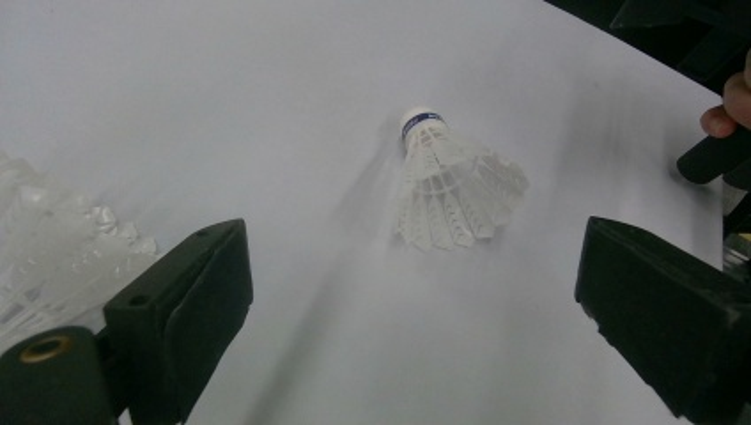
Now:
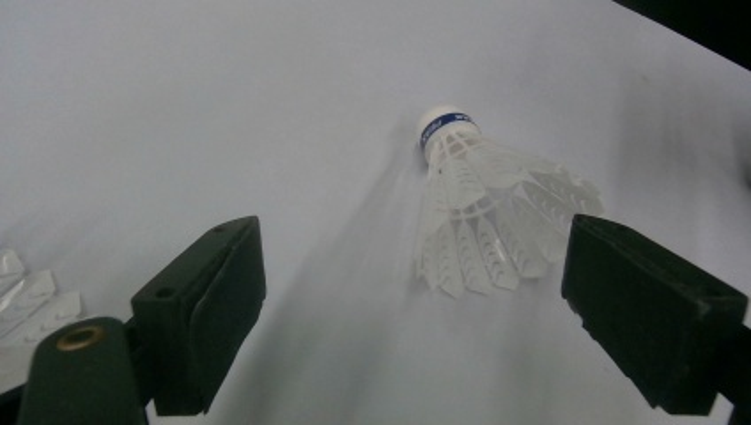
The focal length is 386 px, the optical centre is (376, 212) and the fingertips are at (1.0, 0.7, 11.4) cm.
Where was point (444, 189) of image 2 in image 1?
[414, 168]
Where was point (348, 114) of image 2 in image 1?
[346, 111]
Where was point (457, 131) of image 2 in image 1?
[429, 127]
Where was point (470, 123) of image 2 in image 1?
[440, 120]
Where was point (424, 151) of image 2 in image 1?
[404, 142]
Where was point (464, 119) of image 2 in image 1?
[436, 118]
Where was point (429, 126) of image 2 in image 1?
[408, 123]
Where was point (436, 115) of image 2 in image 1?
[414, 114]
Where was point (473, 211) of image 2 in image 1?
[442, 188]
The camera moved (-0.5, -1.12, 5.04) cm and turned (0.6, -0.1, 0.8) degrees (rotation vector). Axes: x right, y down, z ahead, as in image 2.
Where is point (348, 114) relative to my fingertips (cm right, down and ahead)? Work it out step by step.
Same point in image 1: (346, 111)
Lens distortion: small
Without the rotation = (346, 111) rotated by (-0.6, 0.1, -0.8) degrees = (345, 116)
Disparity in x = 345 - 348 = -3 px, too small to triangulate
Depth by eye ≈ 18.4 cm
Right of the camera = (x - centre x) * depth / focal length = (348 - 376) * 18.4 / 386 = -1.3 cm
Down from the camera = (y - centre y) * depth / focal length = (114 - 212) * 18.4 / 386 = -4.7 cm
From the fingertips = (right, down, depth) - fingertips = (-1.3, -4.7, 18.4) - (1.0, 0.7, 11.4) = (-2.3, -5.4, 7.0) cm
Between the fingers? no
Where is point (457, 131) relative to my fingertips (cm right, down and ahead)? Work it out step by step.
Same point in image 1: (429, 127)
Lens distortion: small
Without the rotation = (429, 127) rotated by (-0.6, 0.1, -0.8) degrees = (428, 130)
Disparity in x = 428 - 457 = -29 px
Pixels from centre = 428 - 376 = 52 px
Depth = (focal length * move right - pixels from centre * move ahead) / disparity = (386 * (-0.5) - 52 * 5.04) / (-29) = (-193 - 262.08) / (-29) = -455.08 / (-29) = 15.7 cm
Right of the camera = (x - centre x) * depth / focal length = (457 - 376) * 15.7 / 386 = 3.3 cm
Down from the camera = (y - centre y) * depth / focal length = (131 - 212) * 15.7 / 386 = -3.3 cm
From the fingertips = (right, down, depth) - fingertips = (3.3, -3.3, 15.7) - (1.0, 0.7, 11.4) = (2.3, -4.0, 4.3) cm
Between the fingers? no
